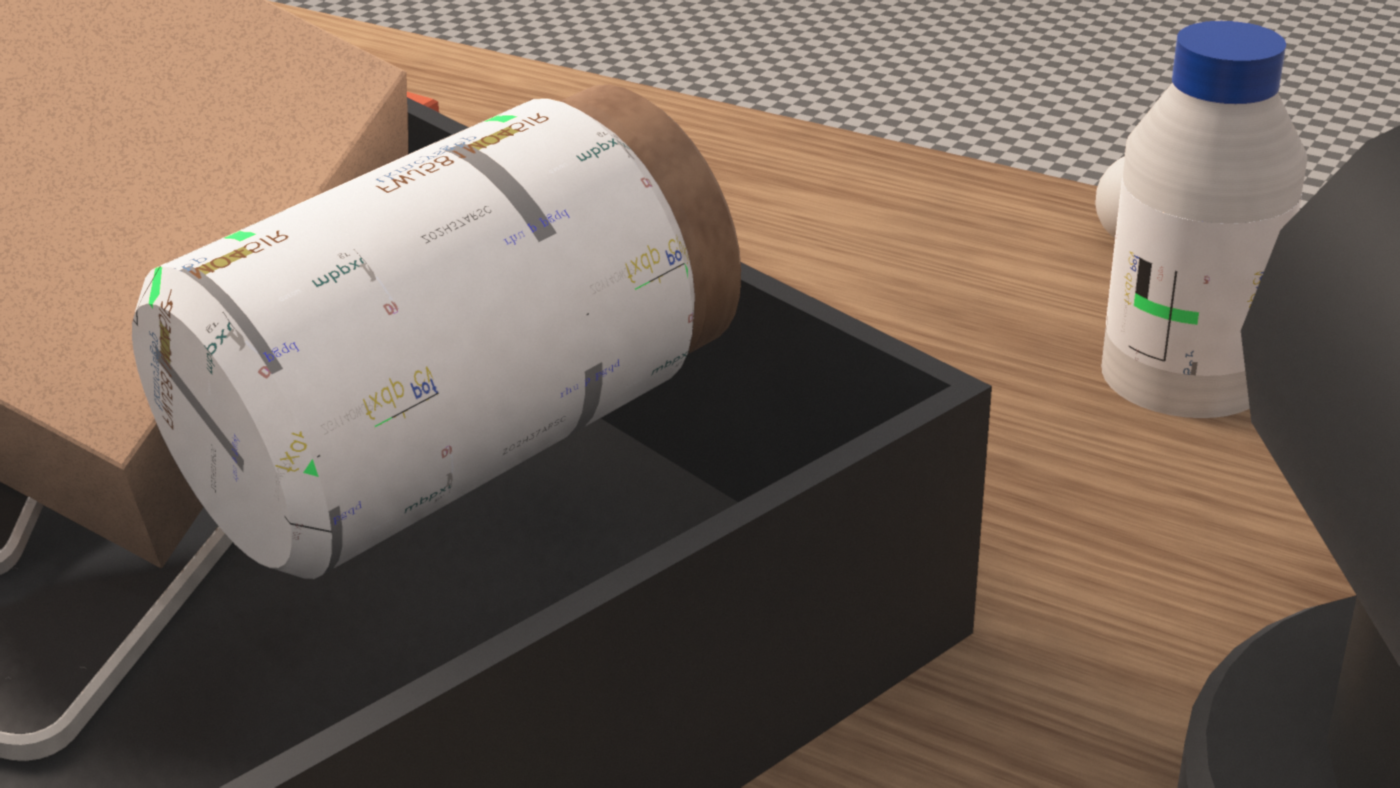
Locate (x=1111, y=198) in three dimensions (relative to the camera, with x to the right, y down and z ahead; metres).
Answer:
(0.141, -0.067, 0.656)

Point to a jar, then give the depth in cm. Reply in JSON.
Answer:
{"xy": [434, 322], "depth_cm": 40.5}

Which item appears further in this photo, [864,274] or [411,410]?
[864,274]

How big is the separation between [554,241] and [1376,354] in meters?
0.174

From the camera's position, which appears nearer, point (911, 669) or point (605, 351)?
point (605, 351)

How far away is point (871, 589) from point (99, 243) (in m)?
0.203

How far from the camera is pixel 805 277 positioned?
65.7 centimetres

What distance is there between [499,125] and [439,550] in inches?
5.25

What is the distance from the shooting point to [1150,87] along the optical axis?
242.5cm

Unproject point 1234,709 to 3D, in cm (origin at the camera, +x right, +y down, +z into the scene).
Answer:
(11.6, 6.8, 41.6)

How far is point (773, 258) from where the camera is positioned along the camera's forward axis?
26.34 inches

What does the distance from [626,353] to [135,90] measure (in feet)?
0.486

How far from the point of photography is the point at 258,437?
391 millimetres

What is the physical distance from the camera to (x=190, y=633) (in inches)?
19.46

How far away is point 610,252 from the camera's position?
429mm

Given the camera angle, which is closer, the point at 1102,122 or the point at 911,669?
the point at 911,669

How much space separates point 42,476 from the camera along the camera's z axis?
1.582 ft

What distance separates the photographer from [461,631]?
49.3cm
